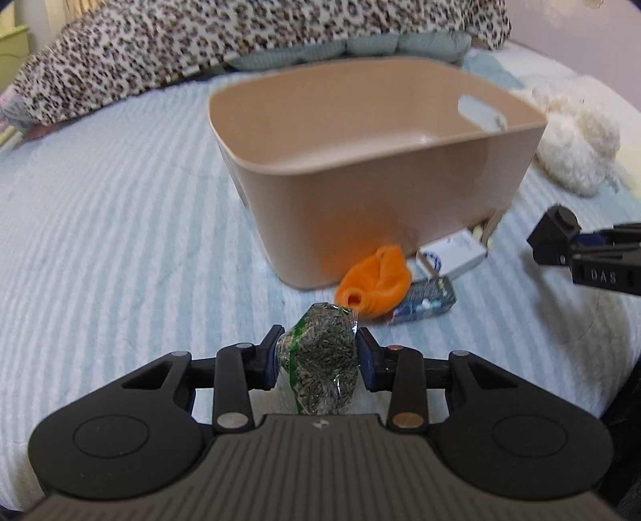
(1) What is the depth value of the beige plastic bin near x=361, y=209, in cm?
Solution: Its depth is about 16.7 centimeters.
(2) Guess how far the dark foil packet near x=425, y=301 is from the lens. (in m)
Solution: 0.192 meters, roughly.
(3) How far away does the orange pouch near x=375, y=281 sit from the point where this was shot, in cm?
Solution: Close to 19.8 centimeters.
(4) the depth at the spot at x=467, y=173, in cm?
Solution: Roughly 18.2 centimeters.
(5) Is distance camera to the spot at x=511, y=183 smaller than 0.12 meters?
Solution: nope
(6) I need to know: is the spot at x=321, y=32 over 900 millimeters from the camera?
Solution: nope
